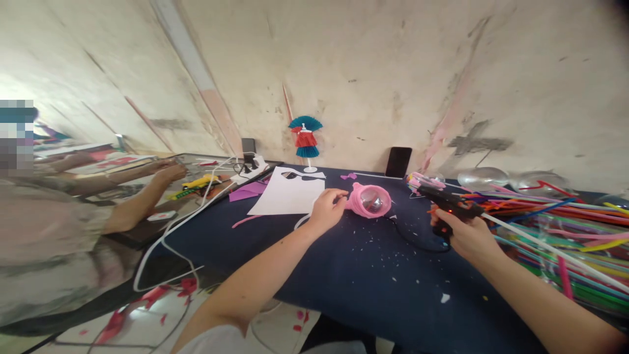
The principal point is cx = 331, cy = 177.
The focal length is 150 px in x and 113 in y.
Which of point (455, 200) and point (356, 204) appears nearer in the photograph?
point (455, 200)

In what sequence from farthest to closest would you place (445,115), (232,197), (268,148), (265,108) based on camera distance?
(268,148) > (265,108) > (232,197) > (445,115)

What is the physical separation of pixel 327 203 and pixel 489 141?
56.1cm

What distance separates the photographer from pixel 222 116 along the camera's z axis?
71.6 cm

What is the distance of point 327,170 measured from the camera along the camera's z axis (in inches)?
27.48

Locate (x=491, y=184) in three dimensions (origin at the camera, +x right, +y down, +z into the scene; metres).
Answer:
(0.480, 0.028, 0.462)

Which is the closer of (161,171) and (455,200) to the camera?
(455,200)

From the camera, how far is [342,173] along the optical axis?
665mm

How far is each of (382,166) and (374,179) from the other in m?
0.095

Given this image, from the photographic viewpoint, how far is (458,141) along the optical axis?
19.67 inches

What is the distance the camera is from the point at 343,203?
1.101 feet

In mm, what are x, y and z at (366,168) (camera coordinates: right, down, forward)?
(148, -51, 662)

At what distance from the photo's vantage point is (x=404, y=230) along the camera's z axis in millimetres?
374

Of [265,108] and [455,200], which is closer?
[455,200]

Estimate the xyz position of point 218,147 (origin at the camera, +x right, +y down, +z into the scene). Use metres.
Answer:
(-0.649, -0.228, 0.878)

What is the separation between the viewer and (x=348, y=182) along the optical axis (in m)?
0.596

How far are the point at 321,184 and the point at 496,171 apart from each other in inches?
22.52

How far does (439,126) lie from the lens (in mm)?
484

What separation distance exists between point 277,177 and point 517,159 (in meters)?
0.814

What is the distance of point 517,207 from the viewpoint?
0.365 meters

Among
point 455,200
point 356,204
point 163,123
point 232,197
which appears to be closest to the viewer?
point 455,200

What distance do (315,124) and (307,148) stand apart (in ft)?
0.396

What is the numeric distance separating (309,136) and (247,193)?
0.360 m
